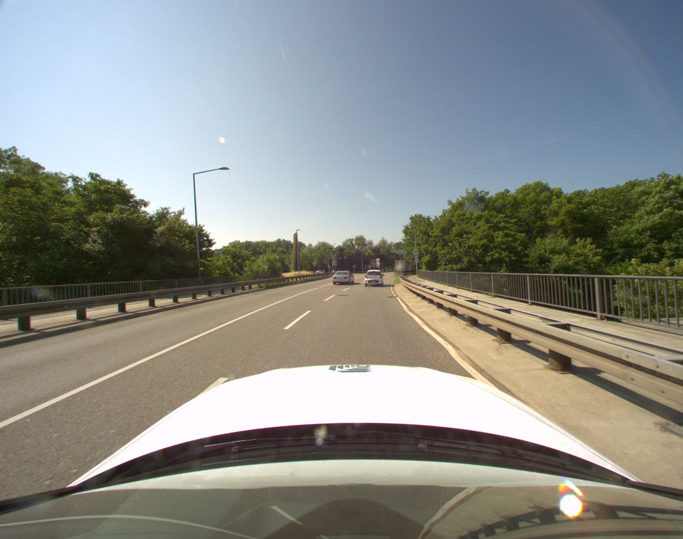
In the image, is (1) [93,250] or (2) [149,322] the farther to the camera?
(1) [93,250]

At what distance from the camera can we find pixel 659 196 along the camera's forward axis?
124 feet

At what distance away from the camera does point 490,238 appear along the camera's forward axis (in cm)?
3150

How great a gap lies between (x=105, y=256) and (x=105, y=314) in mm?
8951

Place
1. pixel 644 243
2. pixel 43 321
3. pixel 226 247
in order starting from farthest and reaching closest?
pixel 644 243
pixel 226 247
pixel 43 321

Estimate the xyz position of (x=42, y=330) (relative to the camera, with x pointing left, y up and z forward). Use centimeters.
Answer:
(762, -156, 641)

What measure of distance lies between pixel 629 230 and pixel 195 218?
60989 mm

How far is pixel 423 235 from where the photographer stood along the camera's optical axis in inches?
1552

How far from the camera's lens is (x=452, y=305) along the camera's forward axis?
6450 mm

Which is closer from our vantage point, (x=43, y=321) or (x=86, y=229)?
(x=43, y=321)

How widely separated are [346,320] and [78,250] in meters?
17.7

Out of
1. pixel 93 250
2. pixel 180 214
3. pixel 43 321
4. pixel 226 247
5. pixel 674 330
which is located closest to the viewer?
pixel 674 330

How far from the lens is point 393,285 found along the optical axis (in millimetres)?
22867

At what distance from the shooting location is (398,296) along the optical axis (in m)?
13.9

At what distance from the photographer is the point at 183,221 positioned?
61.4ft

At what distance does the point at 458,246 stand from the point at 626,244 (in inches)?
1248

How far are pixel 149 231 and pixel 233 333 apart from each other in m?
17.2

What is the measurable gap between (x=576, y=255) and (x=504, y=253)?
14.5 m

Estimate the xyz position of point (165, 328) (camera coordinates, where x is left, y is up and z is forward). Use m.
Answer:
(4.81, -1.59, 6.81)

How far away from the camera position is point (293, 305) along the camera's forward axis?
10.9 m

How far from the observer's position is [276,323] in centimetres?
734

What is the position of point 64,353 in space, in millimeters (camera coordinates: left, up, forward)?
(5303, -1595, 4810)

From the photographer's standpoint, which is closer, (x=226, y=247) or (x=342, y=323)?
(x=342, y=323)
